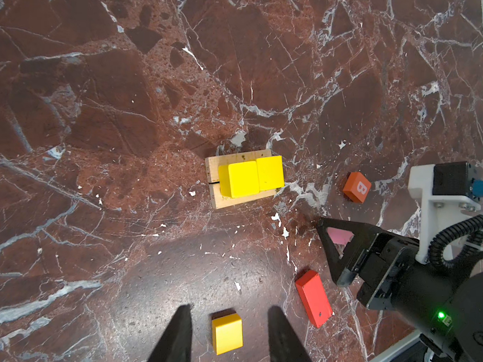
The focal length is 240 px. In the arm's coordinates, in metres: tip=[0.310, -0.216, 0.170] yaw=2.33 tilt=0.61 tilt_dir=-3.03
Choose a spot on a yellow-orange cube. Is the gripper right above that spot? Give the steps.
Yellow-orange cube: at (226, 326)
Going straight down, the gripper lands at: (169, 241)
Offset right in the image ≈ 0.057 m
Offset up in the image ≈ -0.088 m
Image right, in the arm's axes = (cos(yaw), sin(yaw)) = (cos(2.33), sin(2.33)) = (-0.688, 0.725)
Image up, in the arm's axes = (-sin(yaw), cos(yaw)) = (-0.725, -0.688)
Move = offset right × image right + offset up × image up = 0.057 × (-0.688, 0.725) + (-0.088) × (-0.725, -0.688) = (0.025, 0.102) m
Goal = tip + move = (0.310, -0.216) + (0.025, 0.102) = (0.335, -0.114) m
Length of the move = √(0.025² + 0.102²) = 0.105 m
Lined up (within 0.02 m)? 0.105 ≥ 0.02, so no
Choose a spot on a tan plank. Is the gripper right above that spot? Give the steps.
Tan plank: at (214, 161)
Going straight down, the gripper lands at: (169, 241)
Offset right in the image ≈ 0.043 m
Offset up in the image ≈ 0.078 m
Image right, in the arm's axes = (cos(yaw), sin(yaw)) = (cos(2.33), sin(2.33)) = (-0.688, 0.725)
Image up, in the arm's axes = (-sin(yaw), cos(yaw)) = (-0.725, -0.688)
Move = offset right × image right + offset up × image up = 0.043 × (-0.688, 0.725) + 0.078 × (-0.725, -0.688) = (-0.086, -0.022) m
Goal = tip + move = (0.310, -0.216) + (-0.086, -0.022) = (0.224, -0.238) m
Length of the move = √((-0.086)² + (-0.022)²) = 0.089 m
Lined up (within 0.02 m)? 0.089 ≥ 0.02, so no
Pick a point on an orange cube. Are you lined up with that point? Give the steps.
Orange cube: at (357, 187)
Going straight down, the gripper lands at: (169, 241)
Offset right in the image ≈ 0.248 m
Offset up in the image ≈ 0.050 m
Image right, in the arm's axes = (cos(yaw), sin(yaw)) = (cos(2.33), sin(2.33)) = (-0.688, 0.725)
Image up, in the arm's axes = (-sin(yaw), cos(yaw)) = (-0.725, -0.688)
Move = offset right × image right + offset up × image up = 0.248 × (-0.688, 0.725) + 0.050 × (-0.725, -0.688) = (-0.207, 0.145) m
Goal = tip + move = (0.310, -0.216) + (-0.207, 0.145) = (0.103, -0.071) m
Length of the move = √((-0.207)² + 0.145²) = 0.253 m
Lined up (within 0.02 m)? 0.253 ≥ 0.02, so no
